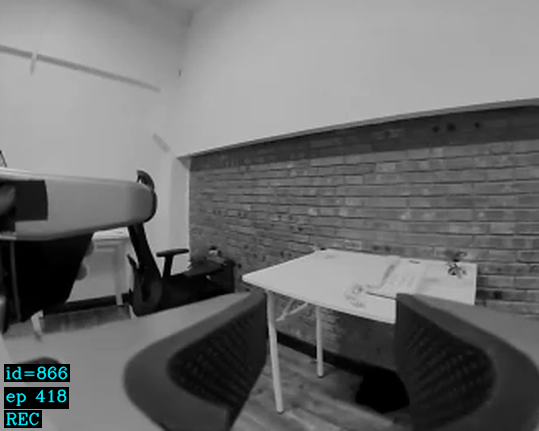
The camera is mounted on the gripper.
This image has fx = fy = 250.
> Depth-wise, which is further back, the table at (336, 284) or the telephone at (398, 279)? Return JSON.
{"result": "table"}
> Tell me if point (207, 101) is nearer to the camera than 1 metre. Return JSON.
{"result": false}
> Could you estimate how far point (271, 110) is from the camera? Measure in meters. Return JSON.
{"result_m": 1.48}
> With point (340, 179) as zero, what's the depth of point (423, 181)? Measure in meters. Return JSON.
{"result_m": -0.32}
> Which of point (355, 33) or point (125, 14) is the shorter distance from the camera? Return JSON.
{"result": "point (355, 33)"}
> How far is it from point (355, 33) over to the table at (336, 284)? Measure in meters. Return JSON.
{"result_m": 1.20}
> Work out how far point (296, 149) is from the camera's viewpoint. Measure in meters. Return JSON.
{"result_m": 1.53}
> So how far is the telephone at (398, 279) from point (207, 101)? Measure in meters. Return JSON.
{"result_m": 1.98}
